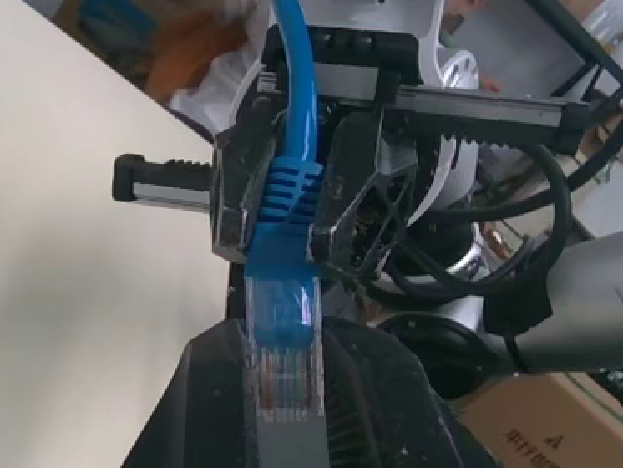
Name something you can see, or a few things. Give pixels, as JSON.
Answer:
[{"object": "blue cable", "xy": [284, 196]}]

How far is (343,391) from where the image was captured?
0.258 feet

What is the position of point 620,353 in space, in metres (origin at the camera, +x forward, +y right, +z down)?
(0.328, 0.146, 0.057)

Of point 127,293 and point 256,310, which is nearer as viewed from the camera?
point 256,310

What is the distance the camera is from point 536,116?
0.544 ft

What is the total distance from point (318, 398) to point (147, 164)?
11.5cm

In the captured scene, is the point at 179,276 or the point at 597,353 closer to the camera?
the point at 597,353

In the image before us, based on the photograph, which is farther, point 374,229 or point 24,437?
point 24,437

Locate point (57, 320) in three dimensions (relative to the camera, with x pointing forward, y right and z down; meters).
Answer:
(0.317, -0.127, 0.043)

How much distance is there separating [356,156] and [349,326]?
45 mm

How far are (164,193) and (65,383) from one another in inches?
5.81

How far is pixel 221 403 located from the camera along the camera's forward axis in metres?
0.071

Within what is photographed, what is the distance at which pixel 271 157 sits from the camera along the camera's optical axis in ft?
0.389

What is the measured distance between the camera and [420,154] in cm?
18.4

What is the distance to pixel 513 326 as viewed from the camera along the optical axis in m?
0.349

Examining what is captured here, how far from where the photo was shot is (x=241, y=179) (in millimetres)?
113

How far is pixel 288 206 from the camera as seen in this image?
0.110m

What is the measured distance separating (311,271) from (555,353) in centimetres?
27.4
